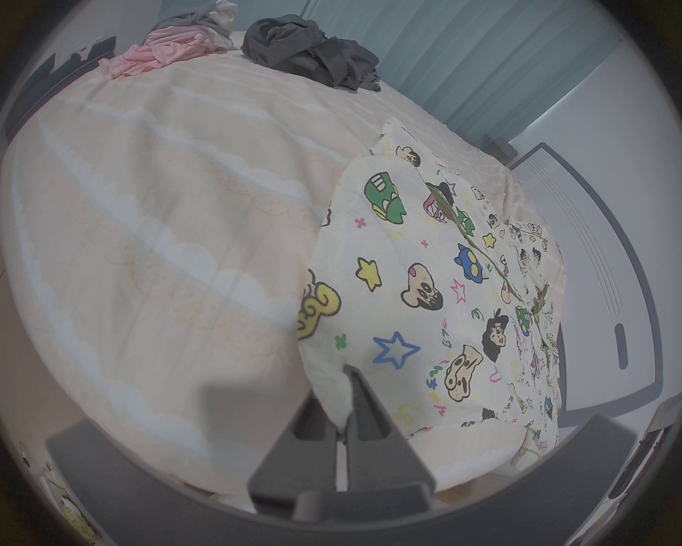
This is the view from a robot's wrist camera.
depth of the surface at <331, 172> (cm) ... 15.1
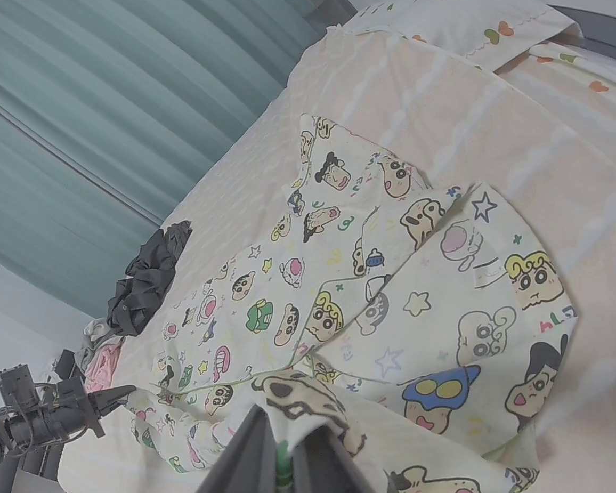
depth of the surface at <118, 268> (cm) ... 193.2
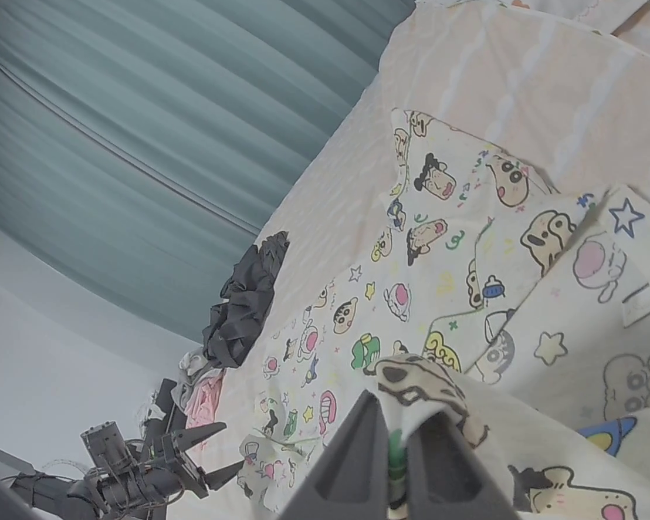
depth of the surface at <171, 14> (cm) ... 116.9
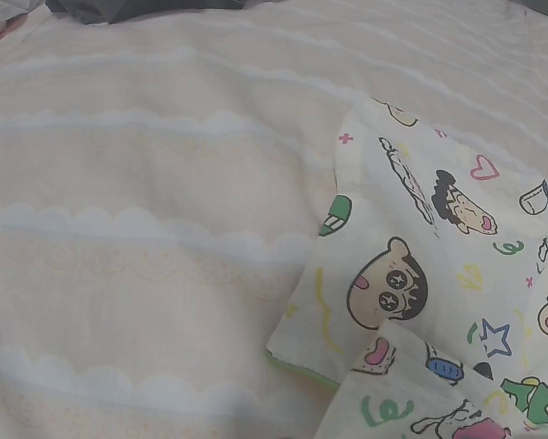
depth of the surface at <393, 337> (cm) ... 11.5
